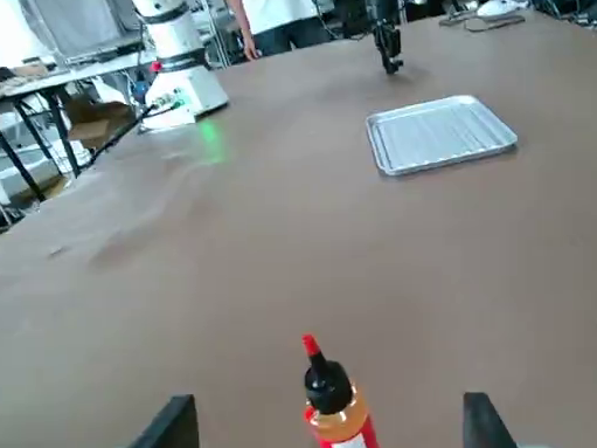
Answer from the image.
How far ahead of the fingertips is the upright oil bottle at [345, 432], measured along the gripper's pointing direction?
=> 2.6 in
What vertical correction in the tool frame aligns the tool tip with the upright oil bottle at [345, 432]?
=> 2.0 in down
